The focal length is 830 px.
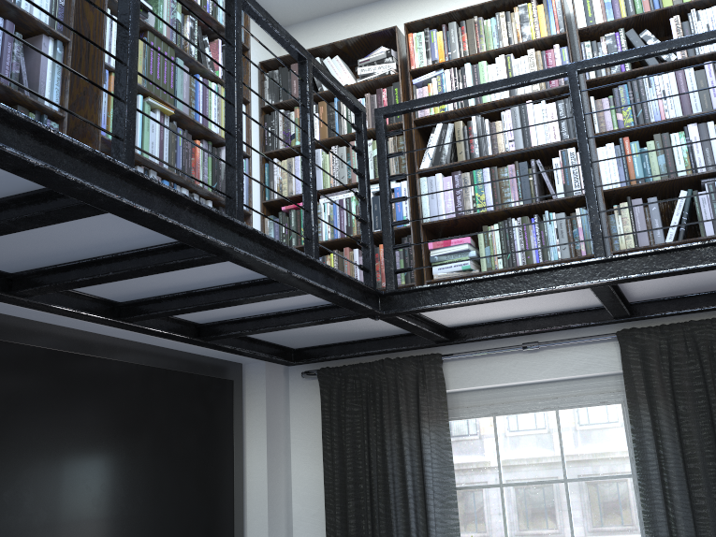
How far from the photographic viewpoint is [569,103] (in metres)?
3.97

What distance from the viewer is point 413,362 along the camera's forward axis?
4.19 meters

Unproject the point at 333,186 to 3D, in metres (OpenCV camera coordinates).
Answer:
(-0.13, -0.44, 4.41)

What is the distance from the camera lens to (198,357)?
4.01 metres

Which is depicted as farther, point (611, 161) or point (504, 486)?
point (504, 486)

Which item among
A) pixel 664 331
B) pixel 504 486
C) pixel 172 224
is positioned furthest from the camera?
pixel 504 486

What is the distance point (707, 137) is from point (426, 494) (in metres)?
2.13

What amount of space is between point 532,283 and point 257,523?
193 cm

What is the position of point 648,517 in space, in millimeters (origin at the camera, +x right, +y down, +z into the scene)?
(1265, 1085, 3632)

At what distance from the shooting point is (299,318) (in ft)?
11.7

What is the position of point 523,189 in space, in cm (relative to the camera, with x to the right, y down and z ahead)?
(80, -38, 398)

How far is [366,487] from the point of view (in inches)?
162

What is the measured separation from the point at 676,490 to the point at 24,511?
2.57 m

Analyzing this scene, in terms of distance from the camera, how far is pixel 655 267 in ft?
9.85

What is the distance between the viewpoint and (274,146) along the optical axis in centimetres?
462

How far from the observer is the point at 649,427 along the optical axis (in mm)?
3681

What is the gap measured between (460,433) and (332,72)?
2.06 m

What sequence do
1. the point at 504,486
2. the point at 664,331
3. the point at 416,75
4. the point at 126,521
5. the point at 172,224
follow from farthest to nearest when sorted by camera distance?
the point at 416,75
the point at 504,486
the point at 664,331
the point at 126,521
the point at 172,224

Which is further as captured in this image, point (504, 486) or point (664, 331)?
point (504, 486)

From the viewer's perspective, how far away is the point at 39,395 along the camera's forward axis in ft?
10.1

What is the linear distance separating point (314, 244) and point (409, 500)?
1.70 m

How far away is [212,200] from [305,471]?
1.60m

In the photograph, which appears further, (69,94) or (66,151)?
(69,94)
